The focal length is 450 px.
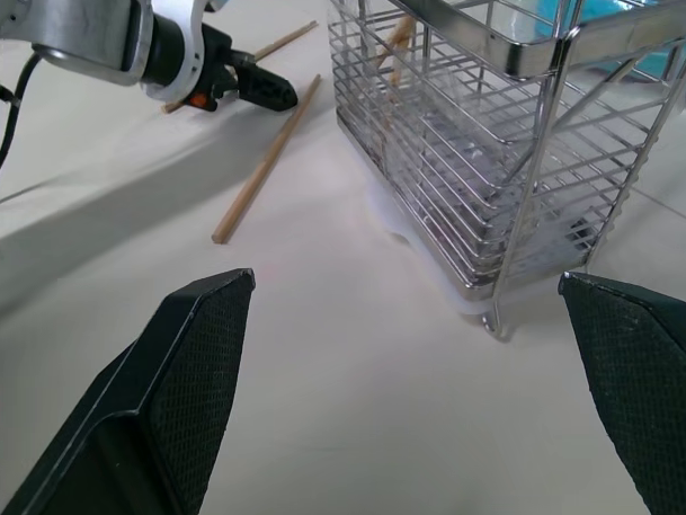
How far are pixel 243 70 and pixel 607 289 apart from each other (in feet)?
1.183

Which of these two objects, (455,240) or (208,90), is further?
(208,90)

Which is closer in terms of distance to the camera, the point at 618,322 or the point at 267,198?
the point at 618,322

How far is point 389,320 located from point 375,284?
0.027 metres

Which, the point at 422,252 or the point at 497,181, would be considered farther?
the point at 422,252

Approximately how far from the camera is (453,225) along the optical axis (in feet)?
0.732

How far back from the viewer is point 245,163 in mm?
360

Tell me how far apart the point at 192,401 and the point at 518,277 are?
0.193m

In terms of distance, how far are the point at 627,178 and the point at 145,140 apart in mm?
369

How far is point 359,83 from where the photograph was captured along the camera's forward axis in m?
0.295

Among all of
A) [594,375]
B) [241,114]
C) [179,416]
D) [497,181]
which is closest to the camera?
[179,416]

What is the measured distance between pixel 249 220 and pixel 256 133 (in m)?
0.115

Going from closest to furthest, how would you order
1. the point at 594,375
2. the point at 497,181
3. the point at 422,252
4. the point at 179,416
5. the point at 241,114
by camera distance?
the point at 179,416 < the point at 594,375 < the point at 497,181 < the point at 422,252 < the point at 241,114

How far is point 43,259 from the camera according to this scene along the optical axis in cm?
30.0

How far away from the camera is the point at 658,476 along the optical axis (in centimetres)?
6.9

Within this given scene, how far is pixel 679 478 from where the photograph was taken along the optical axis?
0.212ft

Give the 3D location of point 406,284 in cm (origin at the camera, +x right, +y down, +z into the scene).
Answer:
(3.7, 1.6, 26.1)

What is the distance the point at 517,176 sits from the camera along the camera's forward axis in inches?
6.93

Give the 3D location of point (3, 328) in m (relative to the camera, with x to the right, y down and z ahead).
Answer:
(-0.204, 0.043, 0.263)

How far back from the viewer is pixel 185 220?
1.038 feet

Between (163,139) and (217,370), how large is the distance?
367 mm

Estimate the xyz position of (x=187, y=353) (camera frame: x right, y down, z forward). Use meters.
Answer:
(-0.023, 0.014, 0.066)

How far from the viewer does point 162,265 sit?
28.7 centimetres
